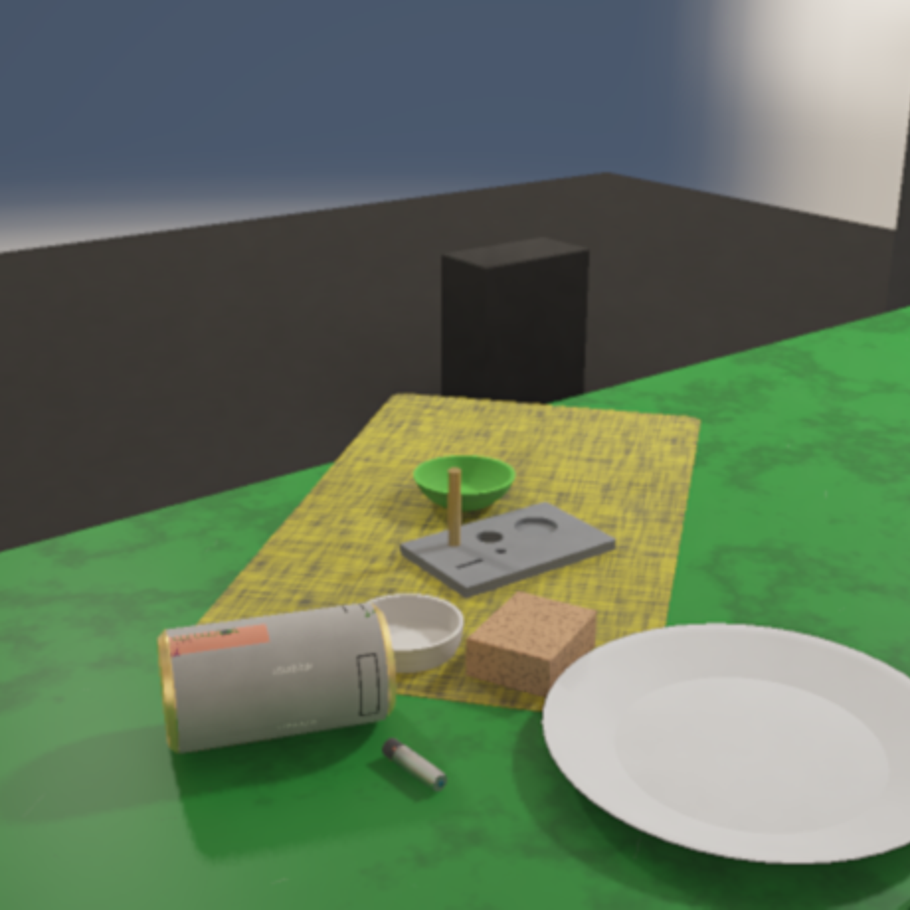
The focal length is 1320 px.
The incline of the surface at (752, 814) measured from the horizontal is 0°.
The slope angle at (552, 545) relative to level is 2°.
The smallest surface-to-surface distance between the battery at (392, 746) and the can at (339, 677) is 1.5 centimetres.
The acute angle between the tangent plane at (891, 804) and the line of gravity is 70°.
